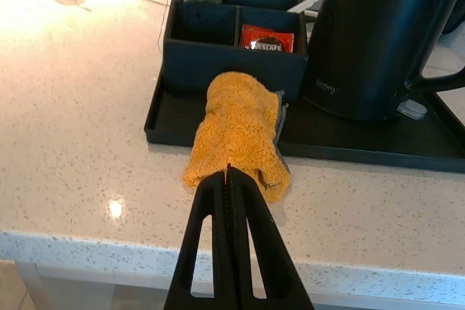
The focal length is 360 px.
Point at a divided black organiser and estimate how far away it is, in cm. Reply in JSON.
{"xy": [430, 143], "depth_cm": 40.6}
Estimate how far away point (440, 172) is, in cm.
37.5
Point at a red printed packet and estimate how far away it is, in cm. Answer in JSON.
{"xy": [259, 38], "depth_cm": 44.8}
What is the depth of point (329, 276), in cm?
29.0
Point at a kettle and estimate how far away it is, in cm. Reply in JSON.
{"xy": [377, 28], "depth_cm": 36.5}
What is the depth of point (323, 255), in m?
0.288
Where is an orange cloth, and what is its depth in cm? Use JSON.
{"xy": [236, 130], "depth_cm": 30.8}
